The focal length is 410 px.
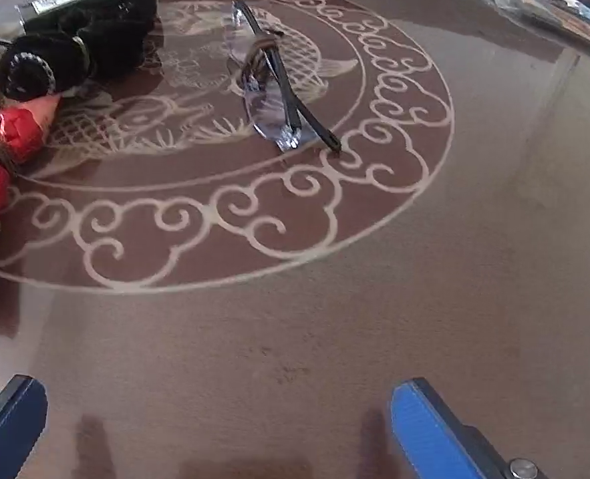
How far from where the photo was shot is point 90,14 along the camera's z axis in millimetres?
207

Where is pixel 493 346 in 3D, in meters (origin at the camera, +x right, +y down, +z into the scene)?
(0.079, 0.039, 0.144)

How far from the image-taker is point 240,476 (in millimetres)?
110

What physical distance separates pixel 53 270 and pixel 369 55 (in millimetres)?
230

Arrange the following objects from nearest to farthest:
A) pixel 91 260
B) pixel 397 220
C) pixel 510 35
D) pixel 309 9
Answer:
pixel 91 260, pixel 397 220, pixel 309 9, pixel 510 35

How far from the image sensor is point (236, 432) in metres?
0.118

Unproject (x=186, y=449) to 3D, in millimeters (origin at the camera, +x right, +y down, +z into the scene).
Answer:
(-32, 66, 113)

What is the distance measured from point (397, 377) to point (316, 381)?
2.9cm

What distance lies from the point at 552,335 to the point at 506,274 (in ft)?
0.114

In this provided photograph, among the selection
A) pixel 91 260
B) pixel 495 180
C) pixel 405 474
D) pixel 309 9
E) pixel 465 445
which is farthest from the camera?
pixel 309 9

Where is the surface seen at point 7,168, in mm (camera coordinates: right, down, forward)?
(-133, -36, 158)

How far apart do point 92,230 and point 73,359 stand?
56mm

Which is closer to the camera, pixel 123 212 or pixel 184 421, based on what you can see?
pixel 184 421

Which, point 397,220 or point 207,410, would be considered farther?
point 397,220

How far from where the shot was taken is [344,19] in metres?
0.286

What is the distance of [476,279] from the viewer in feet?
0.526

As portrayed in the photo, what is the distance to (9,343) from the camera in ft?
0.405

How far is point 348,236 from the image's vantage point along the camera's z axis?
0.166 m

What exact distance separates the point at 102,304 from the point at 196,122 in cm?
10.6

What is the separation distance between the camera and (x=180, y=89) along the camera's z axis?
8.47 inches

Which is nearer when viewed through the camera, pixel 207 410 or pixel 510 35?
pixel 207 410

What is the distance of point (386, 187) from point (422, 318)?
0.210ft

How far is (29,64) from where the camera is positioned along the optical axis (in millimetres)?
162
